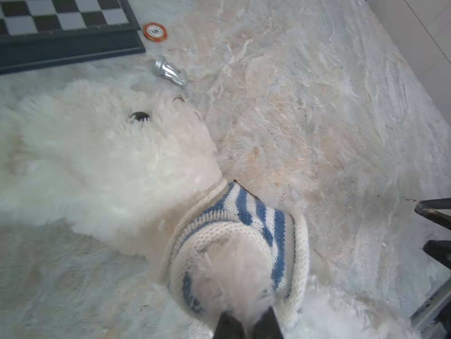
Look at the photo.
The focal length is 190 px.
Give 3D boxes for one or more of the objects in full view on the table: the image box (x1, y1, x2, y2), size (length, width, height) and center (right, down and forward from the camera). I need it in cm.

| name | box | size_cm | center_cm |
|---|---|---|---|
| silver chess piece | [155, 56, 188, 89] | [4.7, 2.1, 2.6] | [-8.5, -14.3, 32.9] |

